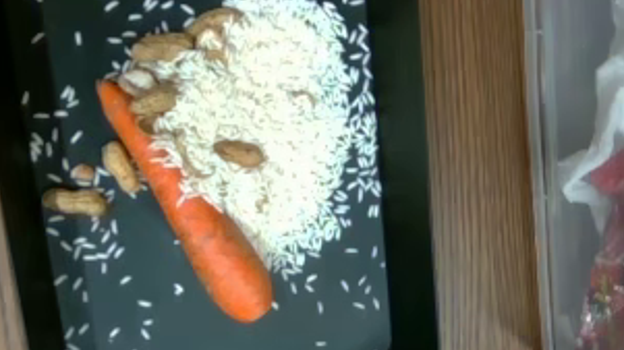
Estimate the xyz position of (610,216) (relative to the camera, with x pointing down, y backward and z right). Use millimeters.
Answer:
(21, -336, 144)

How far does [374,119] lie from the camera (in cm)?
34.0

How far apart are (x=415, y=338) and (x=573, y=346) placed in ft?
0.276

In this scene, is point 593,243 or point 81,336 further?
point 593,243

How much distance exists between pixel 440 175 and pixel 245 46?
0.119 metres

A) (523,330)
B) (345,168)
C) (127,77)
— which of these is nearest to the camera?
(127,77)

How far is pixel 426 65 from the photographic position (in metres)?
0.346

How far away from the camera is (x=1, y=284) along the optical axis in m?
0.304

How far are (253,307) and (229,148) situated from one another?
7.5 cm

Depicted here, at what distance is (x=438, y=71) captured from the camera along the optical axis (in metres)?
0.348

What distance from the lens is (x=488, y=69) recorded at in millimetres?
355

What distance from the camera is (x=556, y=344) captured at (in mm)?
368

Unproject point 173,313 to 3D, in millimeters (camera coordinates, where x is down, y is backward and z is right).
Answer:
(68, -323, -69)

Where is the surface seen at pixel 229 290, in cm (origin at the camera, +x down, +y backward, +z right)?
(5.4, -30.8, -3.9)

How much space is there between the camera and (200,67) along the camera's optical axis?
0.303m

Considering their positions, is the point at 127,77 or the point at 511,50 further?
the point at 511,50

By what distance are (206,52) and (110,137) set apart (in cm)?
5.8

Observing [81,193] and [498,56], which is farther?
[498,56]

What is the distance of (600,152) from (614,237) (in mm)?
42

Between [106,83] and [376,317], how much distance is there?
0.177 meters

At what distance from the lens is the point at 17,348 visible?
1.010 ft

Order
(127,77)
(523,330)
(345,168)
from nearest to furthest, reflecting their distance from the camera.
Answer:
(127,77) < (345,168) < (523,330)

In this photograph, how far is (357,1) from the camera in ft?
1.092
